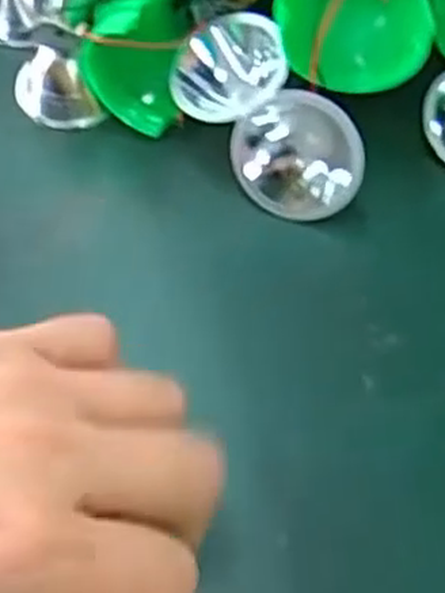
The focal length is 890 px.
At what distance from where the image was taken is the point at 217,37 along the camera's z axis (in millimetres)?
320

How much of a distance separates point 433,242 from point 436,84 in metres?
0.06

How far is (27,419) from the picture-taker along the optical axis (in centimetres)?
20.9

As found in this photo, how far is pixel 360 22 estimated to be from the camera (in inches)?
12.41

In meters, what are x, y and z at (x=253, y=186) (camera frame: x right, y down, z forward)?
(0.011, -0.038, 0.308)

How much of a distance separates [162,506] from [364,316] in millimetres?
101

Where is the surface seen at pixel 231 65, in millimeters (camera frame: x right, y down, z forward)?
(3, -85, 323)

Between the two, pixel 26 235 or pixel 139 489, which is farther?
pixel 26 235

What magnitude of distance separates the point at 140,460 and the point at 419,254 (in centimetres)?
13.1

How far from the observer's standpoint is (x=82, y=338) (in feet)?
0.80

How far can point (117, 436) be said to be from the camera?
224 mm

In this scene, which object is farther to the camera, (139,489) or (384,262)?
(384,262)

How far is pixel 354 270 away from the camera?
0.986 feet

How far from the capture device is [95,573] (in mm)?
199

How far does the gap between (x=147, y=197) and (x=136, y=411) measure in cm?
11.0

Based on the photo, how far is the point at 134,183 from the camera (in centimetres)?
32.1

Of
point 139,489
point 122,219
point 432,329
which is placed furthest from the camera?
point 122,219

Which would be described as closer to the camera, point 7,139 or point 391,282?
point 391,282

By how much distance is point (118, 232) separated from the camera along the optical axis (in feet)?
1.04

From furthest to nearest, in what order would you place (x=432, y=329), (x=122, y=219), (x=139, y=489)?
(x=122, y=219) → (x=432, y=329) → (x=139, y=489)

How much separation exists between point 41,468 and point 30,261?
128 mm

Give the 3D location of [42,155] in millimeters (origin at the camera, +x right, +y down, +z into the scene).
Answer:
(-68, -53, 330)

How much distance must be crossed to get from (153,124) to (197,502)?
15.6 cm
